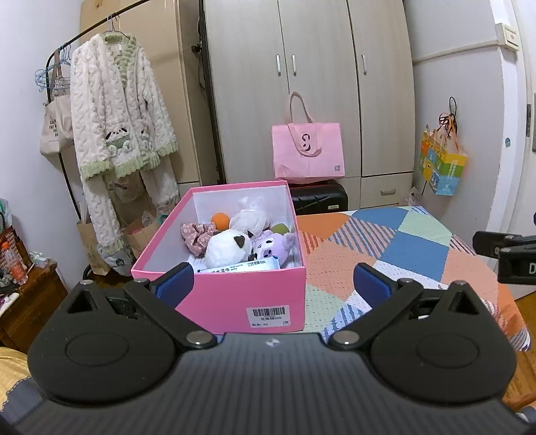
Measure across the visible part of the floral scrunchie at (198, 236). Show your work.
Real size ≈ 6.3 cm
Edges: (199, 224), (199, 257)
Apparent size = 257 − 224 = 33 px
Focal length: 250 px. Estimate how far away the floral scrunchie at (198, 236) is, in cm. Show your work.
Depth = focal length × real size / apparent size = 250 × 6.3 / 33 = 47.7 cm
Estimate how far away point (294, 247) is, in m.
0.380
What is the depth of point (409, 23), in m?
0.966
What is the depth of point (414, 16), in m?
0.890
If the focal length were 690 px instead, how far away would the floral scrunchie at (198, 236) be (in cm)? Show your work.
Depth = focal length × real size / apparent size = 690 × 6.3 / 33 = 131.7 cm
